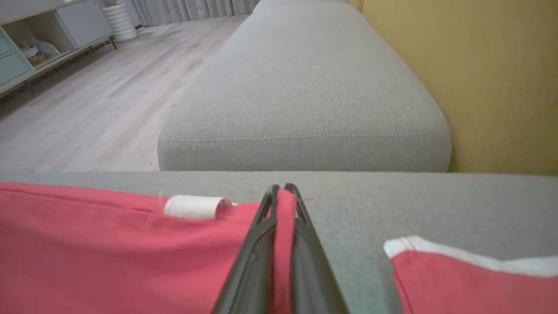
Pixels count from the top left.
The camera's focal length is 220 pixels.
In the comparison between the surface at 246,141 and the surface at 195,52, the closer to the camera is the surface at 246,141.
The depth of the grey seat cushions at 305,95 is 39.5 cm.
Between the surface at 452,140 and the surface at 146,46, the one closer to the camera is the surface at 452,140.
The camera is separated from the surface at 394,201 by 21.1 cm.
